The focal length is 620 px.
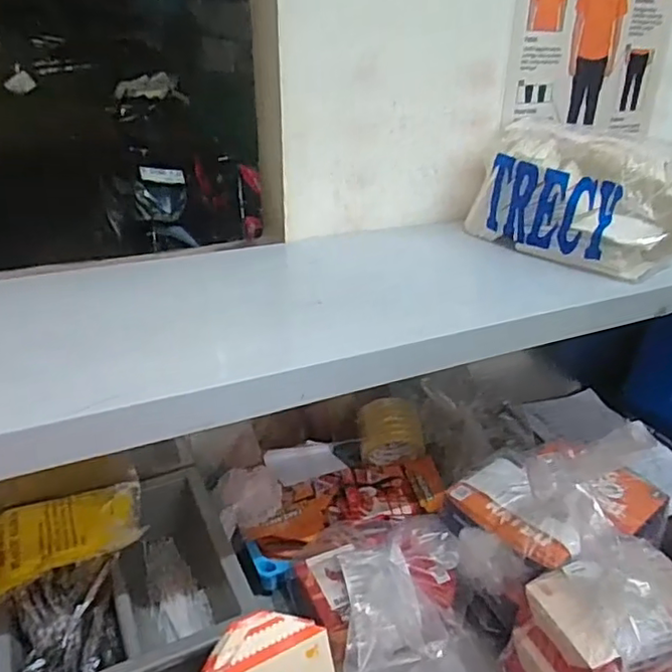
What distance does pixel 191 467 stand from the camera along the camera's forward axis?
0.887 metres

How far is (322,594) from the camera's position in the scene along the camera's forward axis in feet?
2.387

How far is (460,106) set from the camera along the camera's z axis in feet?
2.675

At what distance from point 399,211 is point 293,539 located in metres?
0.463

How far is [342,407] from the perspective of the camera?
97.7cm

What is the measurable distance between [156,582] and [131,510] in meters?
0.098

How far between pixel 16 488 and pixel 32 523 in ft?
0.293

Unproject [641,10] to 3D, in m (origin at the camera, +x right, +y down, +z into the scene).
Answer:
(0.434, -0.461, 0.863)

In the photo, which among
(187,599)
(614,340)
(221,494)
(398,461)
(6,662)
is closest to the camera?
(6,662)

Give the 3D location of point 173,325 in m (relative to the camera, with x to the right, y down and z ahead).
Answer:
(-0.206, -0.013, 0.810)

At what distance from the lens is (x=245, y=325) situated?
2.690ft

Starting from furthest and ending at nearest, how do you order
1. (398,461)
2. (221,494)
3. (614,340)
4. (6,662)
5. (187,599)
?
(614,340)
(398,461)
(221,494)
(187,599)
(6,662)

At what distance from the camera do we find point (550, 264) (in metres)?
0.750

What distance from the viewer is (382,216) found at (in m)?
0.846

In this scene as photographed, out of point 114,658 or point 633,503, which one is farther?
point 633,503

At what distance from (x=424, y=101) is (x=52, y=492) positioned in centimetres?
70.5

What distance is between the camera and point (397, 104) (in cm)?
78.0

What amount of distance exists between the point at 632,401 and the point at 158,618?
971 millimetres

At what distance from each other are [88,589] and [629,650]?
1.904 ft

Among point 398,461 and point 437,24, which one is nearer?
point 437,24

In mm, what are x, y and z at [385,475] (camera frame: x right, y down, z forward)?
(77, 212, 930)

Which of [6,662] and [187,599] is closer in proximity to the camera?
[6,662]

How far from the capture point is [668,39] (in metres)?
0.891
